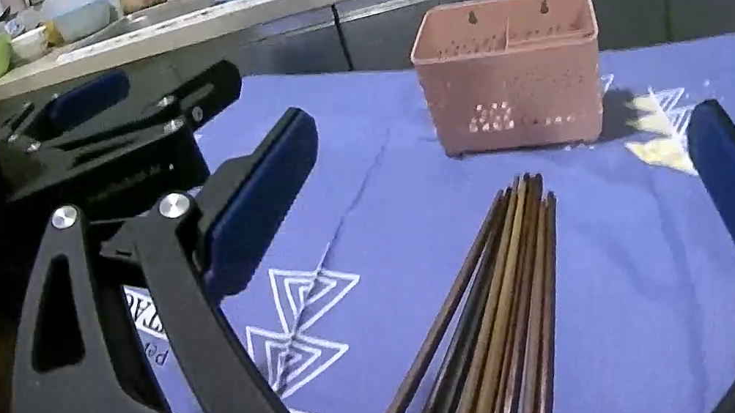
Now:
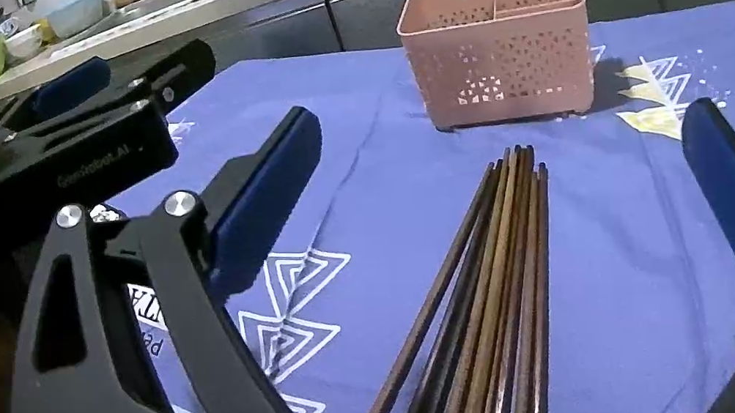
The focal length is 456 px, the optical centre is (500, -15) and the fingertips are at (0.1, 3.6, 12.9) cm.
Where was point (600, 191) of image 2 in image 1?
[607, 219]
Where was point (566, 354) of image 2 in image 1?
[571, 375]
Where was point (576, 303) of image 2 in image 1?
[581, 328]
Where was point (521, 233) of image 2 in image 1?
[528, 259]
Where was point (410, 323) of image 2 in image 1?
[418, 345]
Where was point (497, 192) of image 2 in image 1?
[505, 219]
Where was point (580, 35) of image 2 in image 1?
[590, 67]
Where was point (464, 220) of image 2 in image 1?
[472, 246]
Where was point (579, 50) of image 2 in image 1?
[589, 81]
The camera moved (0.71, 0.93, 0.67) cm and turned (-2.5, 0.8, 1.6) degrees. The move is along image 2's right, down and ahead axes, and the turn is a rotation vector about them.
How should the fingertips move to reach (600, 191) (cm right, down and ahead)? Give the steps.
In image 1: (607, 219)
Lens distortion: too large to triangulate
Estimated depth ~ 29.1 cm
Right of the camera ~ 7.0 cm
Down from the camera ~ 14.5 cm
From the fingertips = (right, down, depth) - fingertips = (7.0, 14.5, 29.1) - (0.1, 3.6, 12.9) = (6.9, 10.9, 16.2) cm
If I closed now, would that point be between the fingertips? no
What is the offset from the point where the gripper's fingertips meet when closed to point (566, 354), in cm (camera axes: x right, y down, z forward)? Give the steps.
In image 1: (571, 375)
Lens distortion: too large to triangulate
Estimated depth ~ 17.5 cm
Right of the camera ~ 3.4 cm
Down from the camera ~ 19.0 cm
From the fingertips = (right, down, depth) - fingertips = (3.4, 19.0, 17.5) - (0.1, 3.6, 12.9) = (3.3, 15.4, 4.6) cm
If I closed now, would that point be between the fingertips? no
